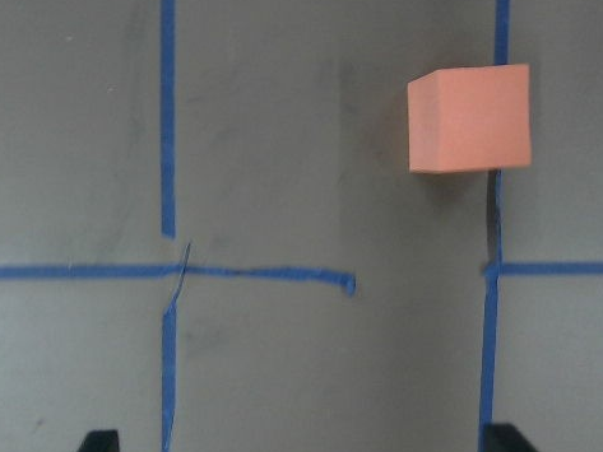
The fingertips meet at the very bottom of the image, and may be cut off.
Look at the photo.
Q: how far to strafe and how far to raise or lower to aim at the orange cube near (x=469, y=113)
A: Right by 120mm / up by 106mm.
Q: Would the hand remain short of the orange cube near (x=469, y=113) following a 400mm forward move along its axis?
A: No.
